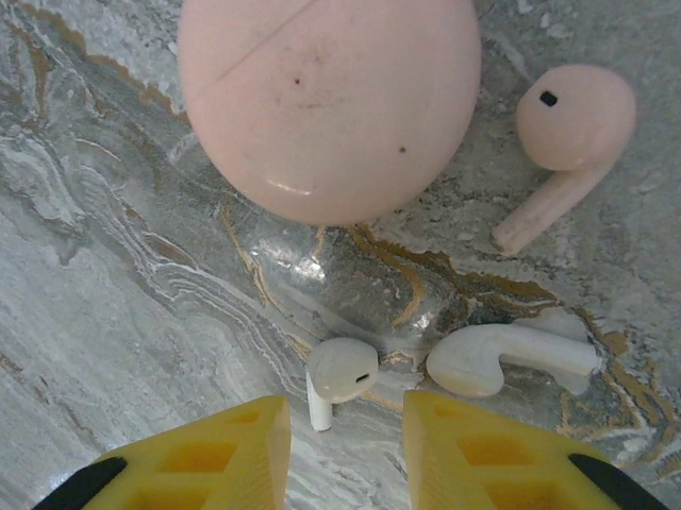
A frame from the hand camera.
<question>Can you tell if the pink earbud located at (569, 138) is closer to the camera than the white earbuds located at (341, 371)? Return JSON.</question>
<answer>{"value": true}</answer>
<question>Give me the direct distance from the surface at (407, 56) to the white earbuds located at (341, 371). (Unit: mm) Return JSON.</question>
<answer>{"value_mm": 66}</answer>
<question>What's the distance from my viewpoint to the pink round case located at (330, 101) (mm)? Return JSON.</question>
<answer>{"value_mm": 60}</answer>
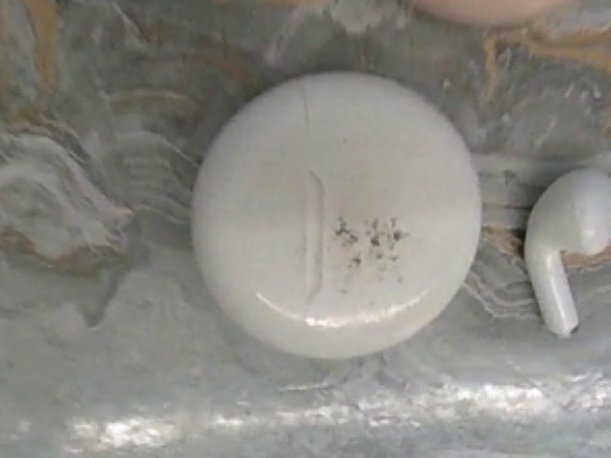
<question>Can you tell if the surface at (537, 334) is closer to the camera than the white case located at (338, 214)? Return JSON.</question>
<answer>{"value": false}</answer>
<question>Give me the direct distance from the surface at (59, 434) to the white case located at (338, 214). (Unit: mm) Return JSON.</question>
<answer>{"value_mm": 72}</answer>
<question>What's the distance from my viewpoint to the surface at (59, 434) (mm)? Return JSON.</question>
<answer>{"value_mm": 155}</answer>
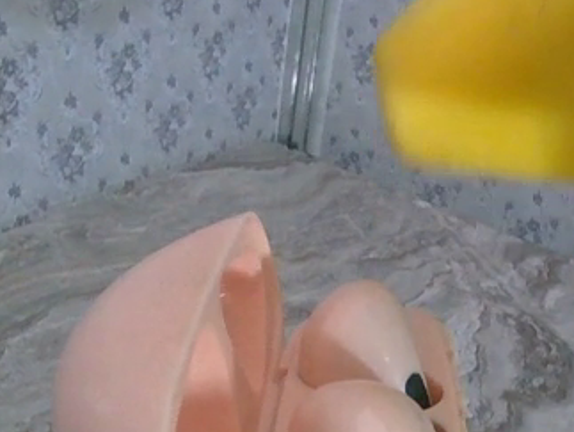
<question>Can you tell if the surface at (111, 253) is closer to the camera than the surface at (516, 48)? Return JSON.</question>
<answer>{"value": false}</answer>
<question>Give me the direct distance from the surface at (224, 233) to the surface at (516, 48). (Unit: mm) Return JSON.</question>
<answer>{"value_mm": 40}</answer>
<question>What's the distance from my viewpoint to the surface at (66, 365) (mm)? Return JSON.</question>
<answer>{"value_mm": 62}</answer>
